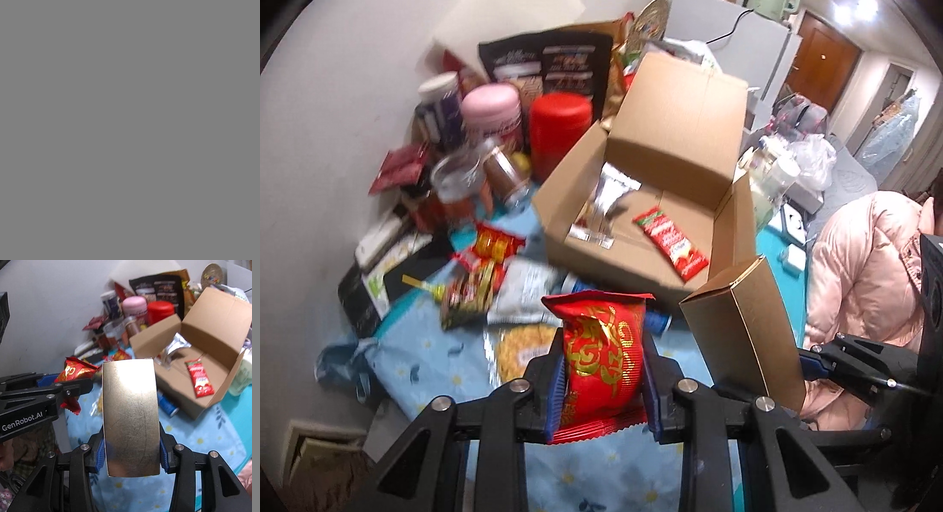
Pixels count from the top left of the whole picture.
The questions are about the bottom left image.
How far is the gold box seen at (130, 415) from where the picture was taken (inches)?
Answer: 3.5in
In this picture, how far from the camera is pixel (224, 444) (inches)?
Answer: 7.7in
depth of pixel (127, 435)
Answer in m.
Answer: 0.085m
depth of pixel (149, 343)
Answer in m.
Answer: 0.333m
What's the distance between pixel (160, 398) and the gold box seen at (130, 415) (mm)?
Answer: 218mm
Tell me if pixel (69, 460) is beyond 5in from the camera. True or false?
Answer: False
